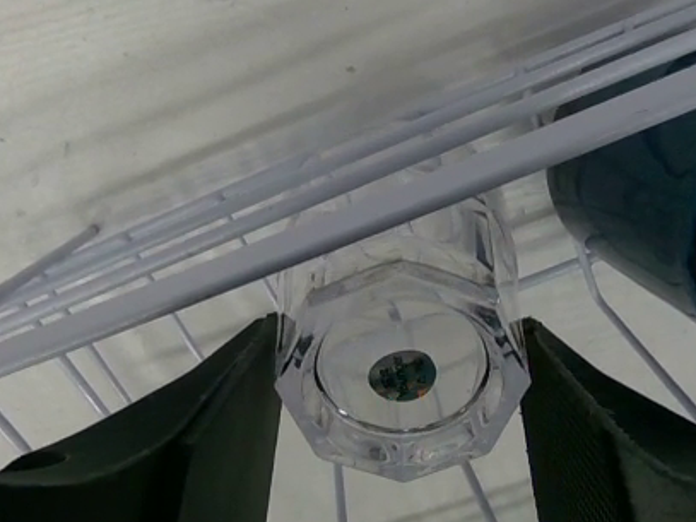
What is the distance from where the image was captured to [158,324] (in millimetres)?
241

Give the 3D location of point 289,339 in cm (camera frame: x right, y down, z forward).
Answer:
(-1.0, 1.4, 12.3)

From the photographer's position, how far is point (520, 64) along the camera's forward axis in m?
0.192

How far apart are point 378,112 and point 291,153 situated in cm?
3.0

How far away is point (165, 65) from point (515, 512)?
0.716 ft

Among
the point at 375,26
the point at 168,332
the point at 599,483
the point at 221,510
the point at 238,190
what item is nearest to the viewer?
the point at 599,483

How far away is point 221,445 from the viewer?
0.332 feet

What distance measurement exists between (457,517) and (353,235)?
0.737 ft

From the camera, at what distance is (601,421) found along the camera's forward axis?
85 mm

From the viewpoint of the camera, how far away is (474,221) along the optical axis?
0.136m

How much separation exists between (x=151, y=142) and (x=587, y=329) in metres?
0.159

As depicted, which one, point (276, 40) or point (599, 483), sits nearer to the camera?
point (599, 483)

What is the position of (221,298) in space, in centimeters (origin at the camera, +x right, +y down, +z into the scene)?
(-4.3, 1.3, 23.5)

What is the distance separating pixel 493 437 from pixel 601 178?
0.064m

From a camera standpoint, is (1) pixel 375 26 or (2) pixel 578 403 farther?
(1) pixel 375 26

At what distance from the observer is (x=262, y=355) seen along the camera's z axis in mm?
127

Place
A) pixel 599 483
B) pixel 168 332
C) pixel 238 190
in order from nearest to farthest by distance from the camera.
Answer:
pixel 599 483
pixel 238 190
pixel 168 332

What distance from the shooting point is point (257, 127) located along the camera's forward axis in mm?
205

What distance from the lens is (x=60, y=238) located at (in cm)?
22.7

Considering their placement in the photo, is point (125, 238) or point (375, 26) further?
point (125, 238)

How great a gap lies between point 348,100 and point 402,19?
0.028 m

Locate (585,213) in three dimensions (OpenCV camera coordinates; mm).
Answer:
(58, -12, 161)

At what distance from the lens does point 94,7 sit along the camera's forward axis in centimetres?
19.1
